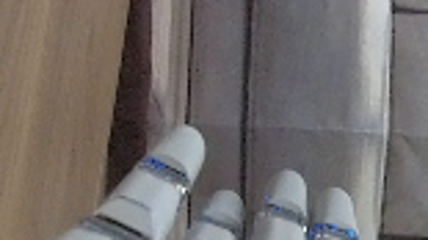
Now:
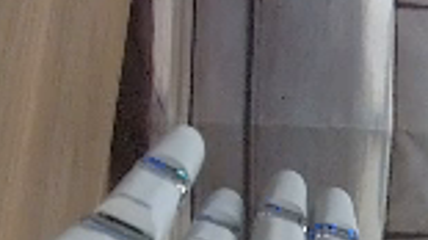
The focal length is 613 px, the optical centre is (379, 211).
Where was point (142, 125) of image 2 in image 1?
[140, 127]
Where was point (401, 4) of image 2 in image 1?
[398, 8]
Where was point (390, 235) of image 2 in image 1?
[386, 238]
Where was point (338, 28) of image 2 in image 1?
[335, 32]
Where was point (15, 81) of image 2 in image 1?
[13, 85]
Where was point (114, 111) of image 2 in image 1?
[112, 114]
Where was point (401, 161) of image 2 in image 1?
[397, 164]
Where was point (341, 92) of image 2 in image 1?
[337, 95]
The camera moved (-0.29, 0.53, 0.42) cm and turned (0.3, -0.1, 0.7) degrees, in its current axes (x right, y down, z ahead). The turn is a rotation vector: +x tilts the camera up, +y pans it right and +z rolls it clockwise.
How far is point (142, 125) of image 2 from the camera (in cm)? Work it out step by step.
Match in image 1: (140, 127)
Lens distortion: small, but non-square pixels can throw off triangulation
Depth by eye ~ 51.8 cm
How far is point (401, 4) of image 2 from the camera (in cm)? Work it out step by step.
Match in image 1: (398, 8)
Lens distortion: small, but non-square pixels can throw off triangulation
Depth by eye ~ 53.6 cm
